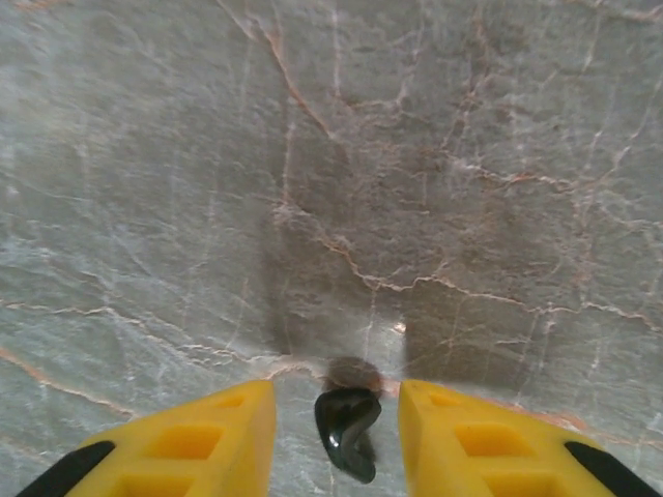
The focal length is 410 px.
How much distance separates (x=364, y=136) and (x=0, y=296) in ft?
0.389

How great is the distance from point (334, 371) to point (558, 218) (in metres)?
0.063

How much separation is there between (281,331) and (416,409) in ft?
0.134

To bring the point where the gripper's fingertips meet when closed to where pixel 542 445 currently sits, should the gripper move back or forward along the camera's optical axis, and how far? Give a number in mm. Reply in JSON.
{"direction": "back", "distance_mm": 31}

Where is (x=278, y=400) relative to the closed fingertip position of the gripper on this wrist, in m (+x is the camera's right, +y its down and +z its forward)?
(-0.016, 0.008, 0.018)

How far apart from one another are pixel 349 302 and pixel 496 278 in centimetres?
3.3

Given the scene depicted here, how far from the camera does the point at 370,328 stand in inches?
3.83

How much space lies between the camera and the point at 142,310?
110 mm

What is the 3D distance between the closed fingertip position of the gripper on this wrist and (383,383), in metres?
0.015

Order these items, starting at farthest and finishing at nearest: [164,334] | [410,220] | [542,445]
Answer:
[164,334], [410,220], [542,445]

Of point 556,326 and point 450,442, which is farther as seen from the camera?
point 556,326

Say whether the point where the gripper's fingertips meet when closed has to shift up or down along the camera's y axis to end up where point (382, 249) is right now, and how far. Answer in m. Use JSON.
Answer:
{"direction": "up", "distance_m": 0.034}

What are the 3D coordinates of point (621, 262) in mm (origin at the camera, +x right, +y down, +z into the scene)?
(57, 3, 80)

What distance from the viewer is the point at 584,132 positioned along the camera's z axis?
0.073 metres

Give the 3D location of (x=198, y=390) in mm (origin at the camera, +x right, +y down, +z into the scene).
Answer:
(-40, 42, 117)

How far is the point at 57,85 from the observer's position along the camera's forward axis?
91 mm

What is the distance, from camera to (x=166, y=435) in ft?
0.226

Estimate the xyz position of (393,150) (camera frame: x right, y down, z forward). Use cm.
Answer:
(1.1, -1.9, 8.1)

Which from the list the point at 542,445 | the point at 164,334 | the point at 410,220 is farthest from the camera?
the point at 164,334

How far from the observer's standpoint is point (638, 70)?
0.068m

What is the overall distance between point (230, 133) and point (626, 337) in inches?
3.73

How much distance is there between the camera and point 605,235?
0.079 meters

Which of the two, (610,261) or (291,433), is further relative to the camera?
(291,433)

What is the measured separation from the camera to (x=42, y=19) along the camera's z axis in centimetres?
8.6

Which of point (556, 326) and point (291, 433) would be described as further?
point (291, 433)

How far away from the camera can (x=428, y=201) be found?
0.083 metres

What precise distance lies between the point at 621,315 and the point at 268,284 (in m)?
0.077
